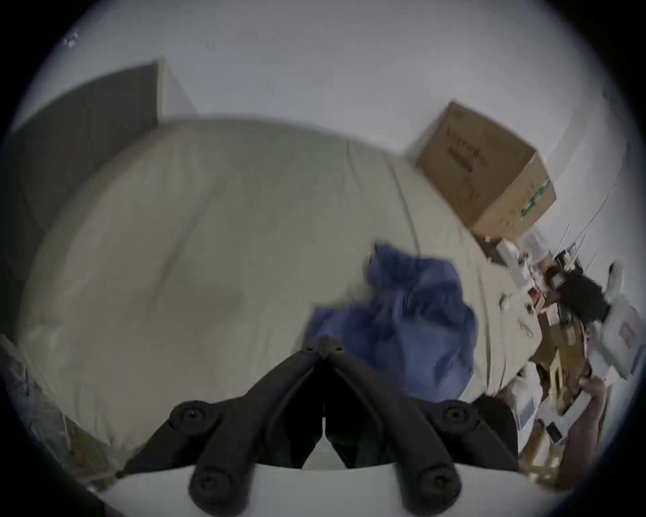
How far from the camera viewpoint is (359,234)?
395 mm

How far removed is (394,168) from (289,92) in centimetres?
61.9

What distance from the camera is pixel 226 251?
27.8cm

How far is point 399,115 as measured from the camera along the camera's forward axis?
78.4 centimetres

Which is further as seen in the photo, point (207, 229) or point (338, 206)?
point (338, 206)

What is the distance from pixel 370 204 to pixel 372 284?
252 millimetres

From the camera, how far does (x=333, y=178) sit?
0.51m

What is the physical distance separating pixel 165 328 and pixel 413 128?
128.2cm

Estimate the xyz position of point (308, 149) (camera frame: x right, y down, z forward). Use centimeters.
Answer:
(-5.4, -38.3, 59.9)

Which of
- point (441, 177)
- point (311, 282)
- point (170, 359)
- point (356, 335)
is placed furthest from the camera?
point (441, 177)

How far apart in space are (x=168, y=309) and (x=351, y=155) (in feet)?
2.47

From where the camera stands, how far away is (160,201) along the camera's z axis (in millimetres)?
289

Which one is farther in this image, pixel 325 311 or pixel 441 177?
pixel 441 177

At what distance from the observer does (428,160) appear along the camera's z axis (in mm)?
916

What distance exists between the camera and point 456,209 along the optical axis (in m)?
0.74

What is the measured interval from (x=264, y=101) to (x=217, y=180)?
0.66 metres

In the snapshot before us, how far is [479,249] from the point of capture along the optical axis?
0.61 m

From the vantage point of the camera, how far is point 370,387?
0.201 ft

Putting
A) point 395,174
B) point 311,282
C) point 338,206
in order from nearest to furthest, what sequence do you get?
1. point 311,282
2. point 338,206
3. point 395,174

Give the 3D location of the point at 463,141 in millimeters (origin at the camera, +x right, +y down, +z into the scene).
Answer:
(696, -588, 662)

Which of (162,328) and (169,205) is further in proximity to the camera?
(169,205)

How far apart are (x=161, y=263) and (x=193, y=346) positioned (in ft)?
0.46

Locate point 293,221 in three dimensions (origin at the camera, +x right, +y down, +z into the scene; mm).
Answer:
(-57, -73, 361)
